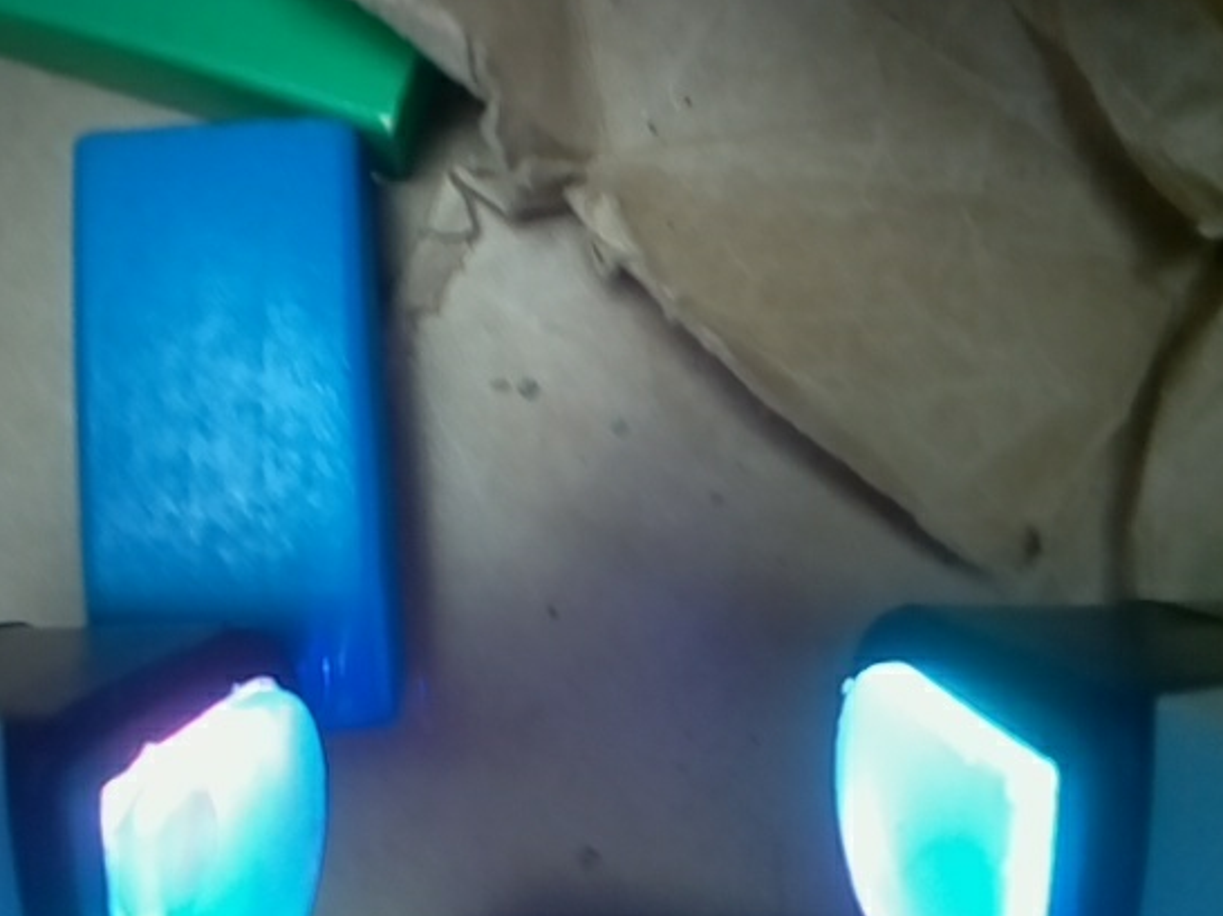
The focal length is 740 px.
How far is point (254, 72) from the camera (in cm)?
7.5
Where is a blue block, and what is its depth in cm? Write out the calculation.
Pixel: (234, 449)
Endpoints: (79, 436), (383, 420)
Size in pixels = √((383 − 79)² + (436 − 420)²) = 304 px
Actual size ≈ 2.9 cm
Depth = focal length × actual size ÷ size in pixels = 740 × 2.9 ÷ 304 = 7.1 cm
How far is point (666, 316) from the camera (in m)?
0.090
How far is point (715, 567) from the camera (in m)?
0.087
